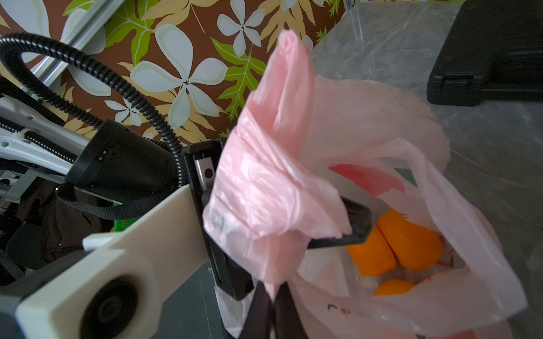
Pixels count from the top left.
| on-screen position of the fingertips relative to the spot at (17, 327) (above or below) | Above |
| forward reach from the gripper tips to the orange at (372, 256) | 116 mm |
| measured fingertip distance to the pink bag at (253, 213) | 42 mm |
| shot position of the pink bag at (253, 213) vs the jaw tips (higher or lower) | Higher |
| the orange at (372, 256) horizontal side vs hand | Right |
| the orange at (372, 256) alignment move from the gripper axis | Right 134 mm, down 121 mm |
